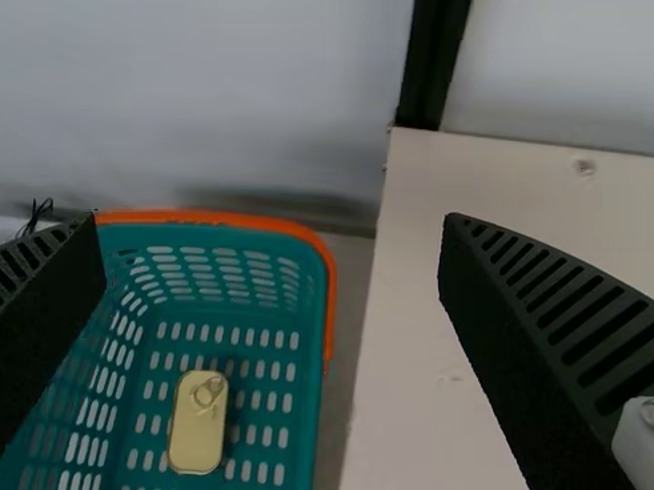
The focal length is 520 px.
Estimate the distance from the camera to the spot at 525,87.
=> approx. 46.4 centimeters
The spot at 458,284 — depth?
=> approx. 12.1 centimeters
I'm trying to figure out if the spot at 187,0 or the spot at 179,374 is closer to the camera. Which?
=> the spot at 187,0
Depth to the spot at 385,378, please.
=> approx. 38.1 centimeters
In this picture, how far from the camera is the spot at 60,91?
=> approx. 59.1 centimeters
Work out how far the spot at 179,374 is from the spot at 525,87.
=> approx. 48.2 centimeters
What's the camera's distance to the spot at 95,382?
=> approx. 53.6 centimeters
